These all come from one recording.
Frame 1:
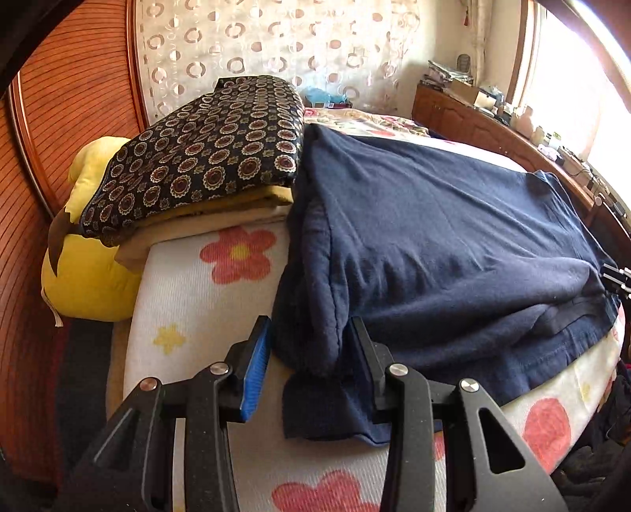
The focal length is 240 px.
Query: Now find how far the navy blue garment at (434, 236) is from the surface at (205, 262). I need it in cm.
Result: ~16.4 centimeters
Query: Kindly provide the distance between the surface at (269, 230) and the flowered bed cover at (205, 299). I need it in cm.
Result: ~6.7 centimeters
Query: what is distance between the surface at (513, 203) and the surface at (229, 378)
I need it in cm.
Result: ~36.8 centimeters
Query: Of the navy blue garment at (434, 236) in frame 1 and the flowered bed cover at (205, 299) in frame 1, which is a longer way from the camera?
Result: The navy blue garment
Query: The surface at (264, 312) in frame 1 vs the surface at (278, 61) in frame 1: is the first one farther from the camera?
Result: No
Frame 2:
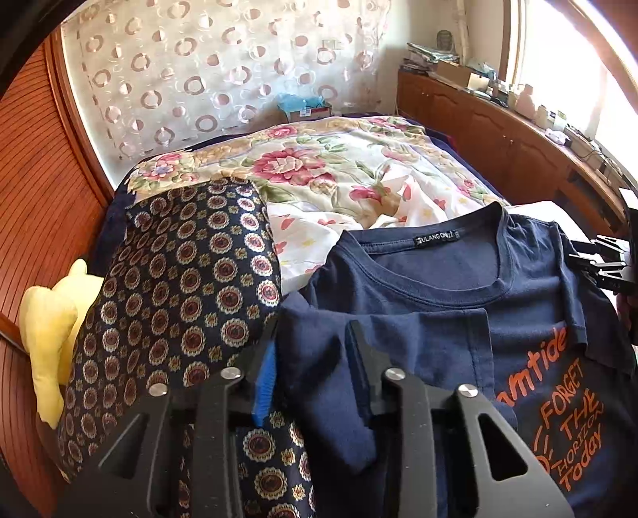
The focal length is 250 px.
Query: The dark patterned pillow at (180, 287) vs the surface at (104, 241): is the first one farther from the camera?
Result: No
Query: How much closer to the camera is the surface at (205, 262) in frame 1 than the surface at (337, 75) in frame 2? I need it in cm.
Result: 121.0 centimeters
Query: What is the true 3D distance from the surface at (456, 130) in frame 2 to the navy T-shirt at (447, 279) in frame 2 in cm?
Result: ~160.3 centimeters
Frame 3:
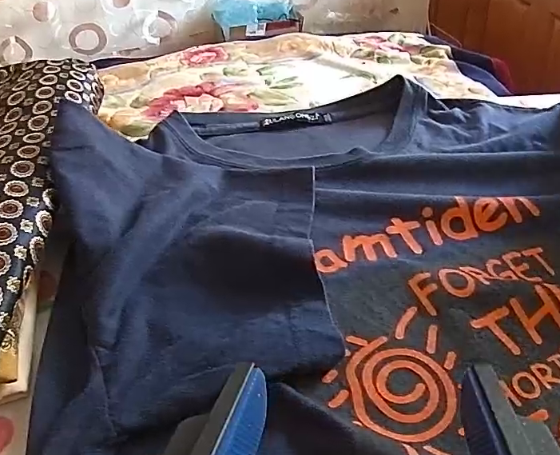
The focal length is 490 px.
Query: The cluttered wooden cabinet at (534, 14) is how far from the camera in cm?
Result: ~147.5 centimeters
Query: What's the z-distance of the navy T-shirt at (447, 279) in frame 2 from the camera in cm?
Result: ~19.4 centimeters
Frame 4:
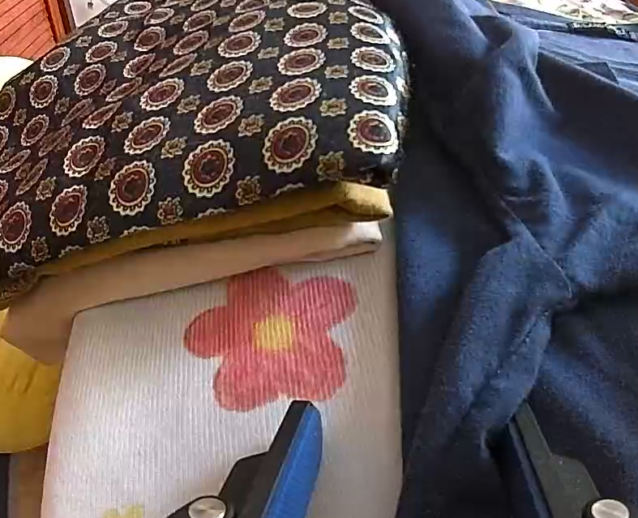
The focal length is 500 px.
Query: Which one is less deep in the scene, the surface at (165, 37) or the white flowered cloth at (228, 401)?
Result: The white flowered cloth at (228, 401)
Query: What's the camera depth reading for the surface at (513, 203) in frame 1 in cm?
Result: ~23.8 centimeters
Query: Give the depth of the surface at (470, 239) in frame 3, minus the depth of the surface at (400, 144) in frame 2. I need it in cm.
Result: -62.3 centimeters
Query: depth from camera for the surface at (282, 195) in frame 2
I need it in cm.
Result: ~68.1 centimeters
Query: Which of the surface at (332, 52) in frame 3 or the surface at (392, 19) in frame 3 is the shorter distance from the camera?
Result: The surface at (332, 52) in frame 3
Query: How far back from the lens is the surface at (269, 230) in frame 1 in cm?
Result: ~17.1 centimeters
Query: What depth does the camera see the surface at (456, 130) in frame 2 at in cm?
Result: ~122.7 centimeters
